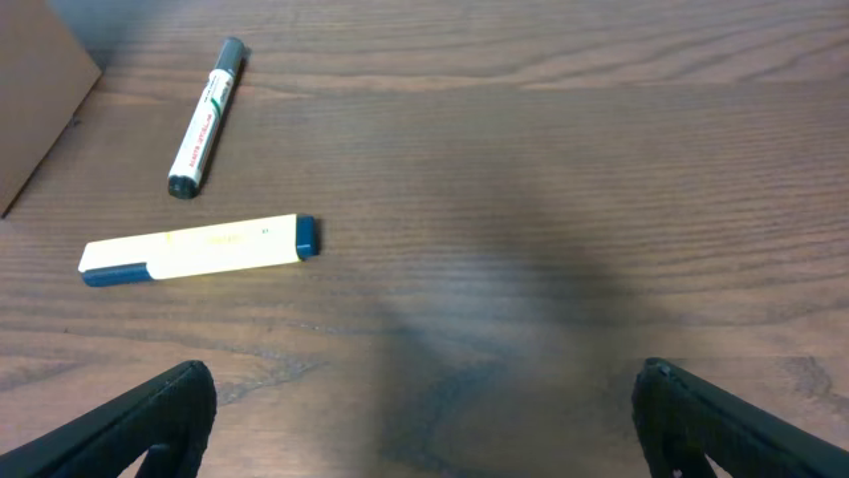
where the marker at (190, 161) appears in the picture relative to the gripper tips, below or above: above
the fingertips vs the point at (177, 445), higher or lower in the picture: higher
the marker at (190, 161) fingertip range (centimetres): 22
